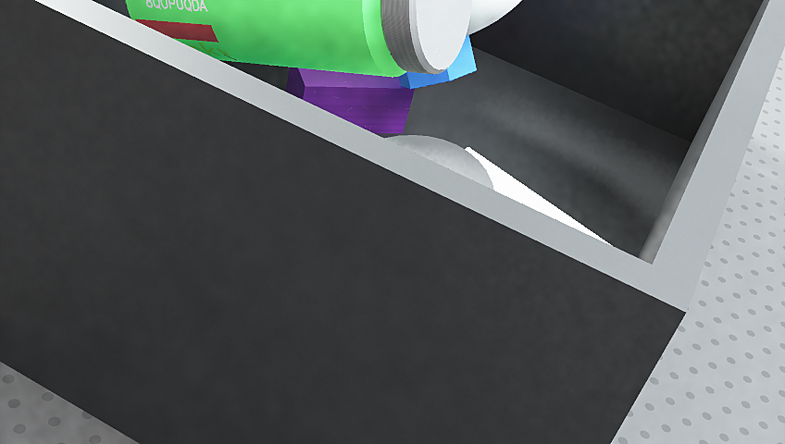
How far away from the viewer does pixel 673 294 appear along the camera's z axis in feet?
0.781

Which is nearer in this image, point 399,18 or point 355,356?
point 355,356

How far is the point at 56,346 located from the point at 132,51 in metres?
0.143

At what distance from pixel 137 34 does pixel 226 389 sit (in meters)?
0.124

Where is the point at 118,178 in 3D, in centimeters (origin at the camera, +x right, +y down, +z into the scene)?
(-8.5, -1.4, 30.1)

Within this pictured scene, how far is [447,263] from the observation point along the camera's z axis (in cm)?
25.9

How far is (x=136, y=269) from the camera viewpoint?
1.049 ft

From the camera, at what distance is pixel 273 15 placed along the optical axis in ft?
1.258

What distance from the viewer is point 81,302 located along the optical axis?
34.3cm

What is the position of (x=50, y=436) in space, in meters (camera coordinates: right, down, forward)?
(-0.129, 0.081, 0.368)

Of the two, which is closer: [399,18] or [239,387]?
[239,387]

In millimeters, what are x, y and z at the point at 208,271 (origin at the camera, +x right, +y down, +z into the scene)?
(-57, 15, 304)

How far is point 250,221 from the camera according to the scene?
0.285 meters

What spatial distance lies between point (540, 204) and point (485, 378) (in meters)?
0.156

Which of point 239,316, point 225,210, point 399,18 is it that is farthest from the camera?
point 399,18

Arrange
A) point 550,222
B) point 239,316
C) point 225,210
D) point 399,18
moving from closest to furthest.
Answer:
1. point 550,222
2. point 225,210
3. point 239,316
4. point 399,18

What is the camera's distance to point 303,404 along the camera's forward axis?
0.317 meters

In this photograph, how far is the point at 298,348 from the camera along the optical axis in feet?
0.997

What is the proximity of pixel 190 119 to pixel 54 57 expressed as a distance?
48 mm

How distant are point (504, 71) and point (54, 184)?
0.391 m

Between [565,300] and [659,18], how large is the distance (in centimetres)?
39.9

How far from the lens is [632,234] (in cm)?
54.1
